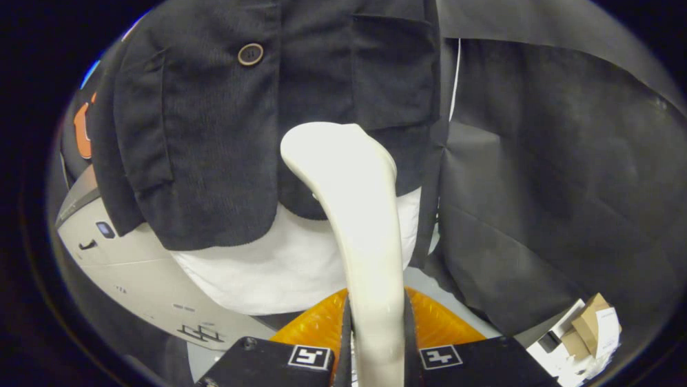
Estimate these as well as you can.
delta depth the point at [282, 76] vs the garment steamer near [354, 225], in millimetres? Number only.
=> 42
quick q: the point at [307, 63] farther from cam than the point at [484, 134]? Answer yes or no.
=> No.
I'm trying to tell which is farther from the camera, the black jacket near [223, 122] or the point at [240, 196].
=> point at [240, 196]
